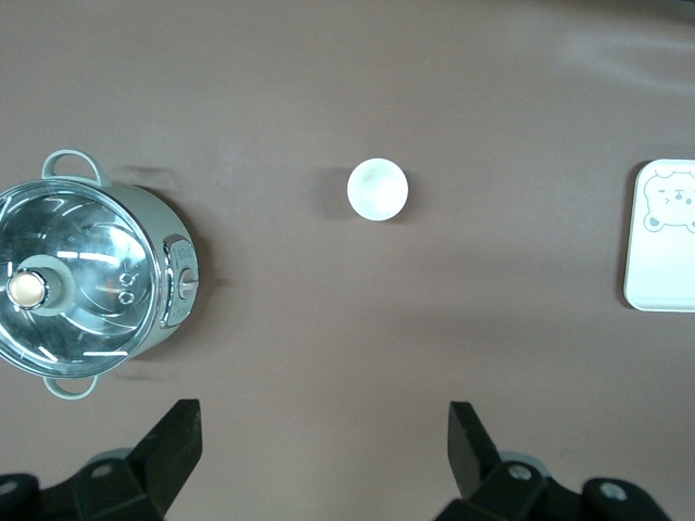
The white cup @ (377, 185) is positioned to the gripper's right.
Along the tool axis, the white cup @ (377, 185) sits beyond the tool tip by 404 mm.
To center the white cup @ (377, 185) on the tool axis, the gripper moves 44 mm to the right and 133 mm up.
